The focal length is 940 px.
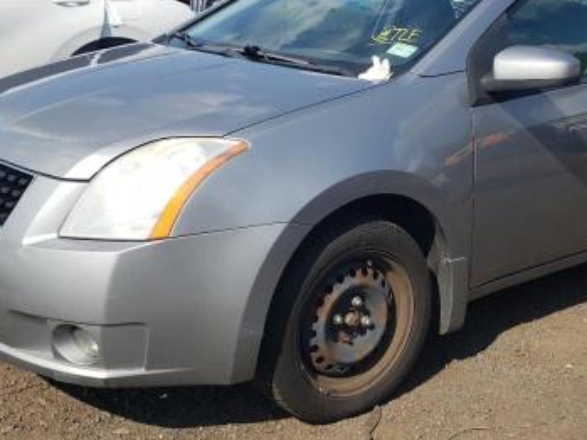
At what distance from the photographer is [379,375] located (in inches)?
136

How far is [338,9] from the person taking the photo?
158 inches

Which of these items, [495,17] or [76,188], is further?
[495,17]

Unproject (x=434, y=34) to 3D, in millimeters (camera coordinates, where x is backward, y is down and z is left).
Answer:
(-3572, -713, -542)

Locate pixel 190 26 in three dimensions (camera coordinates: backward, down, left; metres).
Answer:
(-4.48, -0.92, 0.48)

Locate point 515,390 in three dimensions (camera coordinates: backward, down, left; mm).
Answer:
(-3659, 665, -866)

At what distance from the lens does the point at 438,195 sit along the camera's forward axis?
3.36 meters

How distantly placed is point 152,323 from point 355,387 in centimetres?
87

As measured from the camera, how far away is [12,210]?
9.79 feet

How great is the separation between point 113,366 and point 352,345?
860 mm

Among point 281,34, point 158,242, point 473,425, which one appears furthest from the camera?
point 281,34

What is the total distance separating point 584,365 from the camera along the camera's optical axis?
3.89m

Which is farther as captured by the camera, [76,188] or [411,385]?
[411,385]

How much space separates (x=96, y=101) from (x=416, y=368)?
64.3 inches

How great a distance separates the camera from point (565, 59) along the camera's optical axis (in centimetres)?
341

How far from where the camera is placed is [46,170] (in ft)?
9.70

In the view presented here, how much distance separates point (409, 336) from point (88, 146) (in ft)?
4.44

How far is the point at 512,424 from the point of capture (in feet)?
11.2

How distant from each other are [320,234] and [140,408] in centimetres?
95

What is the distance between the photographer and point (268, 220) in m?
2.92

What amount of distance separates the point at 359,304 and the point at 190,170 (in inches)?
32.3

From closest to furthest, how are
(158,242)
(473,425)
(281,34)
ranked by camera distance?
1. (158,242)
2. (473,425)
3. (281,34)

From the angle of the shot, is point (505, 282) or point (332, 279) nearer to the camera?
point (332, 279)
